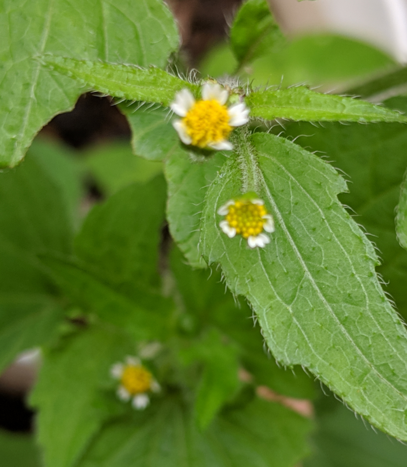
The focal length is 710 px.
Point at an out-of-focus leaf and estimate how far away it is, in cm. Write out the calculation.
Pixel: (121, 78)
Edges: (41, 60), (196, 93)
Apparent size = √((196 − 41)² + (93 − 60)²) = 158 px
Actual size ≈ 1.2 cm
Depth = focal length × actual size / apparent size = 710 × 1.2 / 158 = 5.4 cm
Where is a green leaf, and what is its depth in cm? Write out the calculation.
Pixel: (178, 174)
Edges: (152, 111), (204, 265)
Apparent size = √((204 − 152)² + (265 − 111)²) = 163 px
Actual size ≈ 1.3 cm
Depth = focal length × actual size / apparent size = 710 × 1.3 / 163 = 5.7 cm
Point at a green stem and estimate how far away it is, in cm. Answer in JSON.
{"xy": [246, 159], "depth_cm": 5.4}
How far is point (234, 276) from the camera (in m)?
0.053
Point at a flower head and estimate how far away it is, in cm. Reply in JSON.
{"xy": [207, 117], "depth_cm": 5.1}
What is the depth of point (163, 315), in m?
0.074
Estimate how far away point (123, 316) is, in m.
0.069
